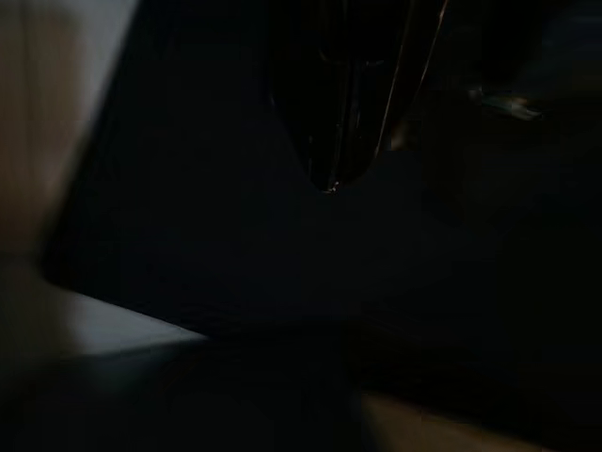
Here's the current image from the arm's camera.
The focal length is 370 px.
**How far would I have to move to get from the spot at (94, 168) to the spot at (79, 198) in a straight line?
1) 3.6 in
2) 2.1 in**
2

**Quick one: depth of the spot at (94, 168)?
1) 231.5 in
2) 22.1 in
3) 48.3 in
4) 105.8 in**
2

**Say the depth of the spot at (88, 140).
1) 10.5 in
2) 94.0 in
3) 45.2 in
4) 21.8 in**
4

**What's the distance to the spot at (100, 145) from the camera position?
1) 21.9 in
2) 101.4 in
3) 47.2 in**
1

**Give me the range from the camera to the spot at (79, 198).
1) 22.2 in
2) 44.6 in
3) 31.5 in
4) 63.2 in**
1

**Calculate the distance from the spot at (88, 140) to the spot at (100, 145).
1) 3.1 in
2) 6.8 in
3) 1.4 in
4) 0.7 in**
4

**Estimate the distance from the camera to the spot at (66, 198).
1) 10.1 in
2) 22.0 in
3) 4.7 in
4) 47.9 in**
2

